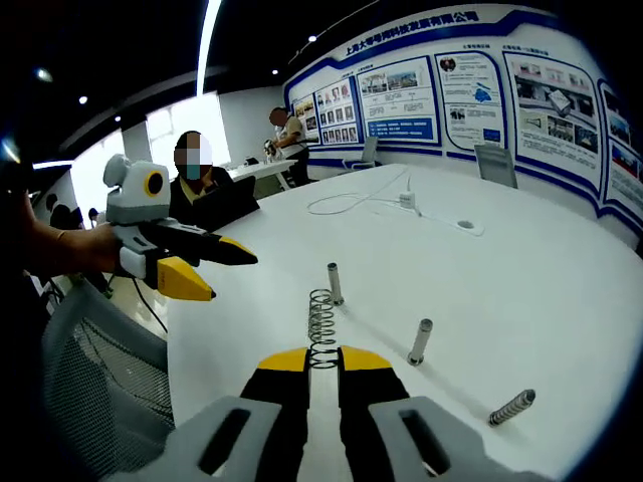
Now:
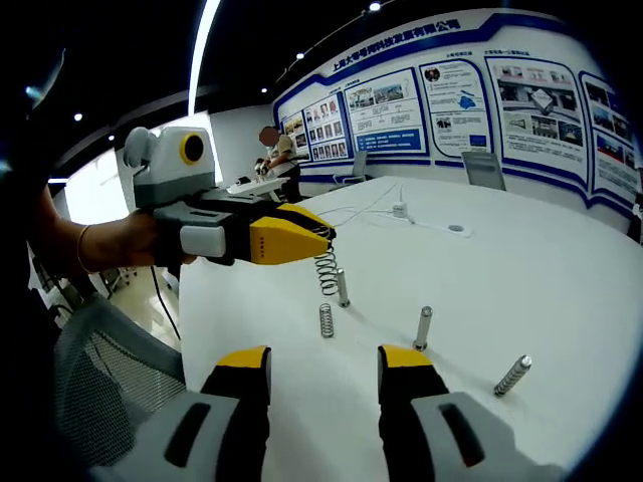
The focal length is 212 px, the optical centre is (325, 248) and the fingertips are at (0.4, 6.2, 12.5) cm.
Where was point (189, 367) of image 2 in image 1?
[173, 358]
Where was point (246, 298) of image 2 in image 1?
[237, 288]
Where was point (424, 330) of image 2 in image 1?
[421, 344]
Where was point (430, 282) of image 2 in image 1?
[433, 284]
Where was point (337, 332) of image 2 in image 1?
[326, 331]
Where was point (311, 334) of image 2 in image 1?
[298, 333]
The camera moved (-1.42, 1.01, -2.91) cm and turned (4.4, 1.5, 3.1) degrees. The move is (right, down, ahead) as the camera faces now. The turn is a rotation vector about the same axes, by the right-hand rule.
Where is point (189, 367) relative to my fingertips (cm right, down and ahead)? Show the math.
Same point in image 1: (173, 358)
Lens distortion: too large to triangulate
Estimated depth ≈ 21.3 cm
Right of the camera ≈ -18.7 cm
Down from the camera ≈ 16.3 cm
From the fingertips = (right, down, depth) - fingertips = (-18.7, 16.3, 21.3) - (0.4, 6.2, 12.5) = (-19.1, 10.1, 8.8) cm
Between the fingers? no
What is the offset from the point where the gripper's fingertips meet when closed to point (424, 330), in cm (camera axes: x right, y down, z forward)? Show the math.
Same point in image 1: (421, 344)
Lens distortion: large, but it has little effect on this depth
Without the rotation = (421, 344) rotated by (-4.4, -1.5, -3.1) degrees = (423, 358)
Shift in y = 358 - 330 = 28 px
Pixels from centre = 358 - 248 = 110 px
Depth = (focal length × move down - pixels from centre × move ahead) / shift = (212 × 1.01 - 110 × (-2.91)) / 28 = (214.12 - (-320.1)) / 28 = 534.22 / 28 = 19.1 cm
Right of the camera ≈ 10.3 cm
Down from the camera ≈ 8.5 cm
From the fingertips = (right, down, depth) - fingertips = (10.3, 8.5, 19.1) - (0.4, 6.2, 12.5) = (9.9, 2.3, 6.6) cm
Between the fingers? no
